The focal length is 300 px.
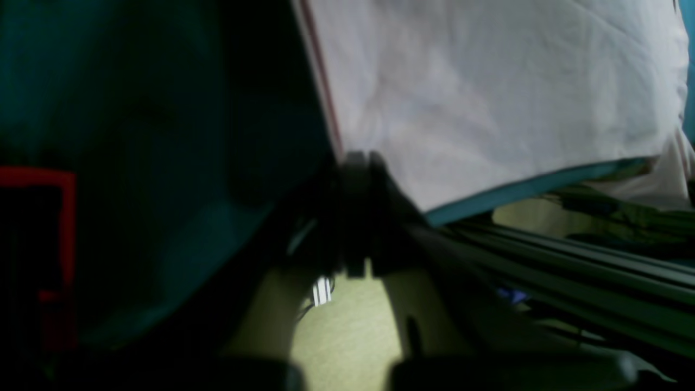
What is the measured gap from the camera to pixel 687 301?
0.239 meters

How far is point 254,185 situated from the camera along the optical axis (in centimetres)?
12.1

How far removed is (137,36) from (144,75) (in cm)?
1.2

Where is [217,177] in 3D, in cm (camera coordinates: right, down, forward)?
(-5.2, -0.8, 11.3)

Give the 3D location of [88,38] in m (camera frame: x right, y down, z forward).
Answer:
(-0.080, -0.049, 0.088)

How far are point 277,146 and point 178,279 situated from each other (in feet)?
0.208

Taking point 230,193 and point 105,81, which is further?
point 230,193

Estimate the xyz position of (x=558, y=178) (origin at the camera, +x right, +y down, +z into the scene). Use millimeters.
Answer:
(167, -16, 238)

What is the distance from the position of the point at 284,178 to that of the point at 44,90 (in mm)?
77

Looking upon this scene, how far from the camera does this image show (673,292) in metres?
0.247

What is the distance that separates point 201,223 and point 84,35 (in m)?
0.068

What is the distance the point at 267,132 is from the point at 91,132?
0.182ft

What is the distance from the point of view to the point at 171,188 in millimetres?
106

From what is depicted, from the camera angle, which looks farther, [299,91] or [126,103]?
[299,91]

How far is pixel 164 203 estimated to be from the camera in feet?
0.345

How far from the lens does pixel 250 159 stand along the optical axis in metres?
0.119

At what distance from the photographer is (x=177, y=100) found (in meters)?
0.102

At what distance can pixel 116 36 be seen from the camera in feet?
0.299

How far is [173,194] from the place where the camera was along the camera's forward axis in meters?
0.106

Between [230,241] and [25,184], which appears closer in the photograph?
[25,184]

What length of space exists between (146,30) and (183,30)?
0.035 feet
